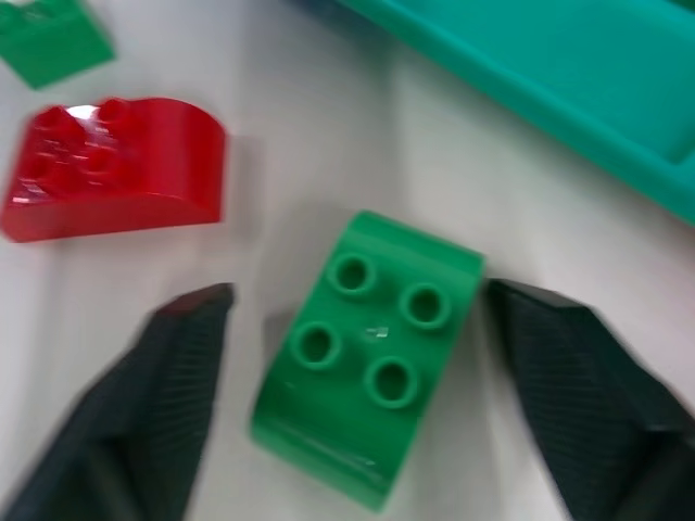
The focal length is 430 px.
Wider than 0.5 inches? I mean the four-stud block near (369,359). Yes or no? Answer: Yes.
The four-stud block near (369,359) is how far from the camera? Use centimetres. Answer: 8.3 centimetres.
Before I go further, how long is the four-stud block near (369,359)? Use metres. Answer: 0.054 metres.
